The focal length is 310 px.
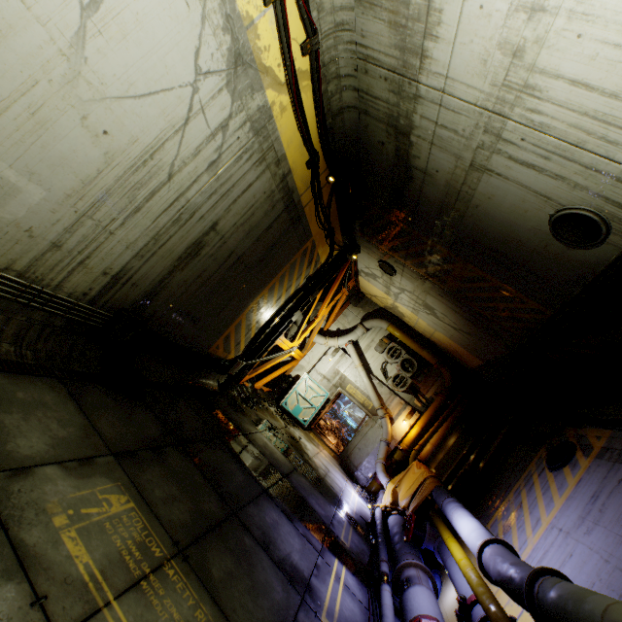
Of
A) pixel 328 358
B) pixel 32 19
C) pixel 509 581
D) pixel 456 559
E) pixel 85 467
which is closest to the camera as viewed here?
pixel 32 19

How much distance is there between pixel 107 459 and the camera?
393 centimetres

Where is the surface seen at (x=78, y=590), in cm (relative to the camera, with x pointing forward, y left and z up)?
(251, 188, -225)

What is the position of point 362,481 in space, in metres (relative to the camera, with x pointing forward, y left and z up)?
(13.66, -2.24, -7.49)

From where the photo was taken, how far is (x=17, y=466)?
3.00m

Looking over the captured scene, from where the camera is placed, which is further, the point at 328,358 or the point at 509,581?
the point at 328,358

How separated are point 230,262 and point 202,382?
4006 mm

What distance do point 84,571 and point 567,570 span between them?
269 inches

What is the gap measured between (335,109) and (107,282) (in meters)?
5.53

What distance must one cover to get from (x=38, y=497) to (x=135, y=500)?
1067mm

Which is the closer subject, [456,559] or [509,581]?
[509,581]

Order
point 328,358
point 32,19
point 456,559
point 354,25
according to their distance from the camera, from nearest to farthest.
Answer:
point 32,19 < point 354,25 < point 456,559 < point 328,358

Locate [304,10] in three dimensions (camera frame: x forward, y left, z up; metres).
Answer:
(4.61, 0.09, 4.46)

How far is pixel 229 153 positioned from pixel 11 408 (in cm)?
459

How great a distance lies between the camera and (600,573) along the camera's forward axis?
4.54 meters

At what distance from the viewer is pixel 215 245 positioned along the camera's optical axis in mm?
6289

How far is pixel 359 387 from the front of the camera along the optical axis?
15.1m

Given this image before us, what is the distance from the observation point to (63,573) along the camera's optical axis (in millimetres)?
2531

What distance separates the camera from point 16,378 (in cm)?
394

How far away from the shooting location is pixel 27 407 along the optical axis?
12.1 feet

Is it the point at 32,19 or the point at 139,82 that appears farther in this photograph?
the point at 139,82

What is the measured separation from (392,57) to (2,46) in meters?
4.99

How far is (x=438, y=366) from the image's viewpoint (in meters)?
14.4
